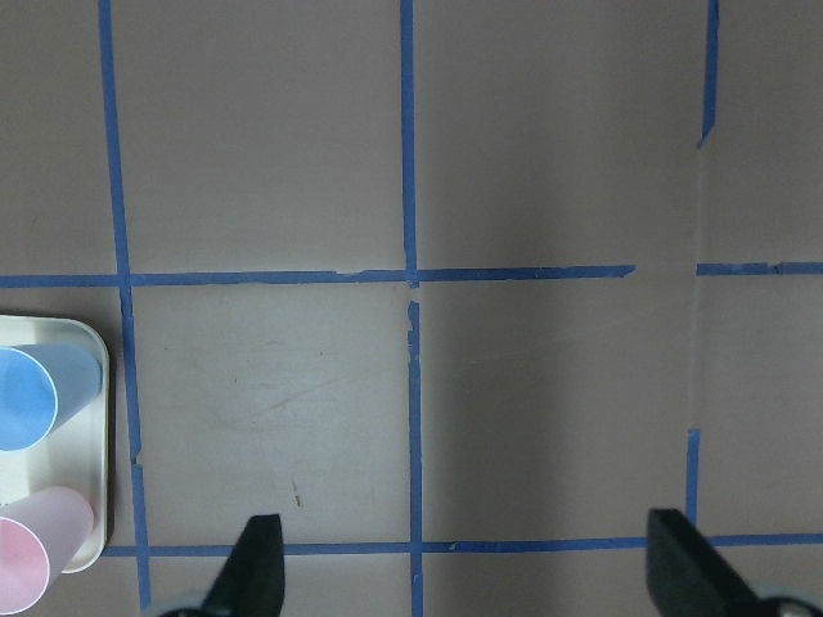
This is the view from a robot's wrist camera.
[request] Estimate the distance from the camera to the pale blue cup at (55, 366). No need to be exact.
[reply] About 0.43 m.
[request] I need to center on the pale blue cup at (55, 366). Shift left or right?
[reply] Left.
